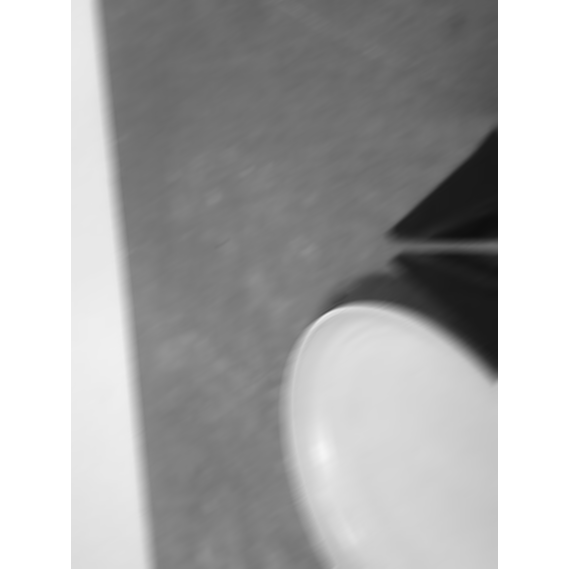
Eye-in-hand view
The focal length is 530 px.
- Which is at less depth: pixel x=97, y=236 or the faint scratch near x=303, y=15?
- the faint scratch near x=303, y=15
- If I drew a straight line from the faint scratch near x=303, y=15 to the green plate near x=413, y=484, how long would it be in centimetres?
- 28.4 cm
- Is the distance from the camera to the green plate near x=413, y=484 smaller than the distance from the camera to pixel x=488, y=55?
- no
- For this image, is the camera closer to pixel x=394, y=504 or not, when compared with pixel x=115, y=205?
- yes
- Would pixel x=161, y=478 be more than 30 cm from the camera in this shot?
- yes
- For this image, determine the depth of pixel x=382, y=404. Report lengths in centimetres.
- 32.2 cm
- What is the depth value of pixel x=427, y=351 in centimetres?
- 28.3 cm
